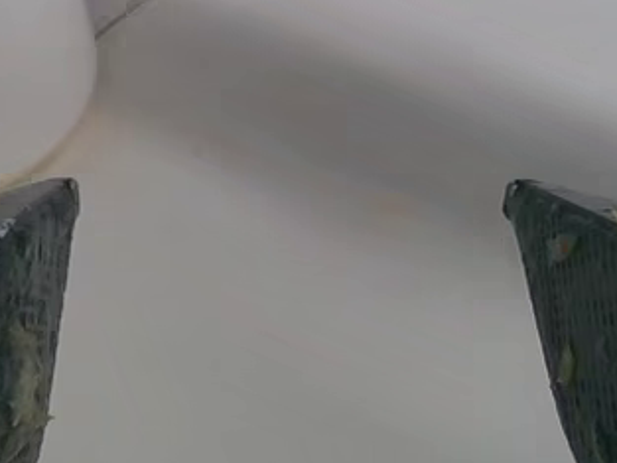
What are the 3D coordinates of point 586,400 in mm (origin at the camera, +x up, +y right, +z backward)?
(-18, 29, -87)

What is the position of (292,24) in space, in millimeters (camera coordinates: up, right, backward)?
(85, -7, -314)

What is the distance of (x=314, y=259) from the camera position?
0.788ft

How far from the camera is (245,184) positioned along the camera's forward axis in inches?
10.18

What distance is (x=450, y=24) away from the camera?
323 millimetres

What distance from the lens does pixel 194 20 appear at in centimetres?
31.0

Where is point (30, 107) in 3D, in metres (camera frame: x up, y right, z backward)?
(0.039, -0.088, -0.237)

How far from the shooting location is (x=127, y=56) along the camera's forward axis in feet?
0.961

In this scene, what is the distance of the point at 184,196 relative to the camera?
25.4cm

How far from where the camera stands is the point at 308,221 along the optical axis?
0.250 metres

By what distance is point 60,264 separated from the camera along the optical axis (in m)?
0.094

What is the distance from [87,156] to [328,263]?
9.2cm

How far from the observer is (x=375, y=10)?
32.4 centimetres
